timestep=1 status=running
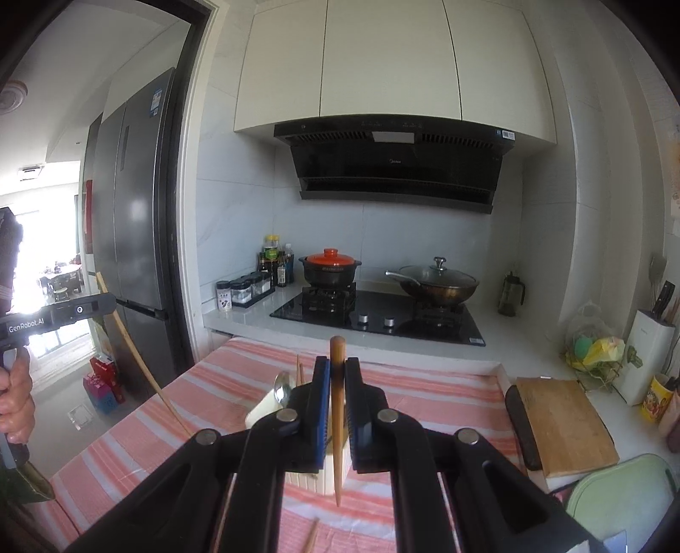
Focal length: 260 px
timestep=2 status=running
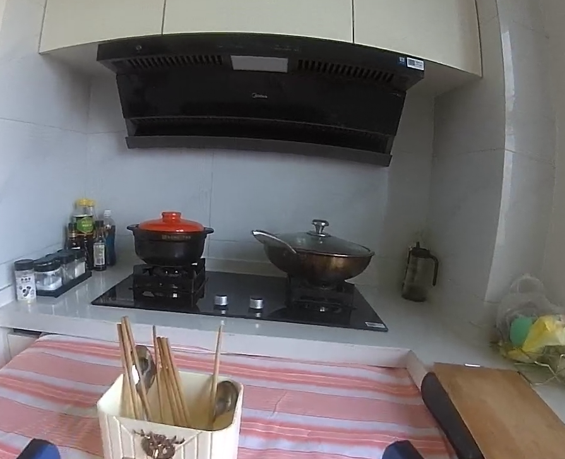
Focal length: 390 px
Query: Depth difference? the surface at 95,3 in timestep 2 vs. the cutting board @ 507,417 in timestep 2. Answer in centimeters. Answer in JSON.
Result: {"result_cm": 38.8}
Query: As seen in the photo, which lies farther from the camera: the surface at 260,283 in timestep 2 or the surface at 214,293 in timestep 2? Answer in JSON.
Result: {"result": "surface at 260,283 in timestep 2"}
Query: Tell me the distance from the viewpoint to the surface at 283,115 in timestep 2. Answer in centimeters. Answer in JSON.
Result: {"result_cm": 118.6}
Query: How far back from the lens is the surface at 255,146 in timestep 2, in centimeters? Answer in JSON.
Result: {"result_cm": 125.2}
